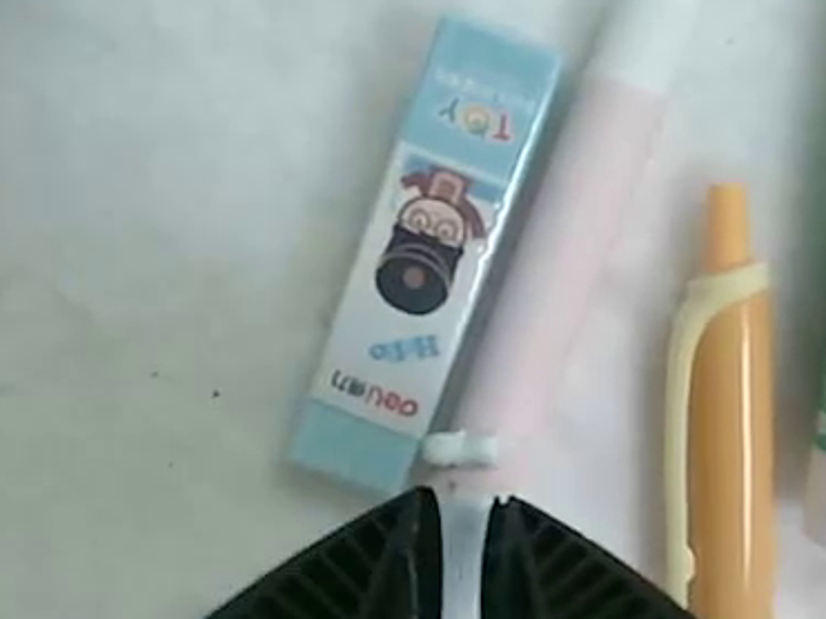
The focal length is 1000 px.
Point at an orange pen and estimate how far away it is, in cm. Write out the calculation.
Location: (718, 466)
Edges: (666, 433), (770, 431)
Span in the image = sqrt((770 - 666)^2 + (433 - 431)^2) = 104 px
True span ≈ 1.4 cm
Depth = focal length * true span / span in the image = 1000 * 1.4 / 104 = 13.5 cm
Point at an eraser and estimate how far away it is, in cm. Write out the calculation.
Location: (475, 116)
Edges: (343, 479), (507, 34)
Span in the image = sqrt((507 - 343)^2 + (479 - 34)^2) = 474 px
True span ≈ 5.9 cm
Depth = focal length * true span / span in the image = 1000 * 5.9 / 474 = 12.4 cm
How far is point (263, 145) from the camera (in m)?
0.136
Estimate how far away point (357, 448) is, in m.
0.129
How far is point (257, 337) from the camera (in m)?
0.142
